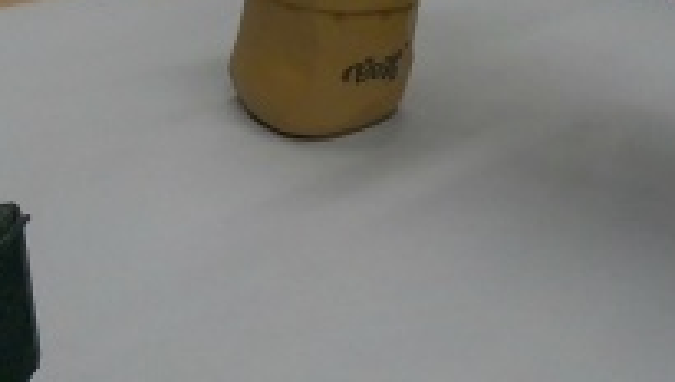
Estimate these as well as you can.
[INFO] the surface at [162, 18] z-depth: 41.9 centimetres
[INFO] sensor-to-surface at [169, 350] distance: 21.3 centimetres
[INFO] the surface at [604, 176] ↔ the surface at [60, 37] distance: 28.5 centimetres
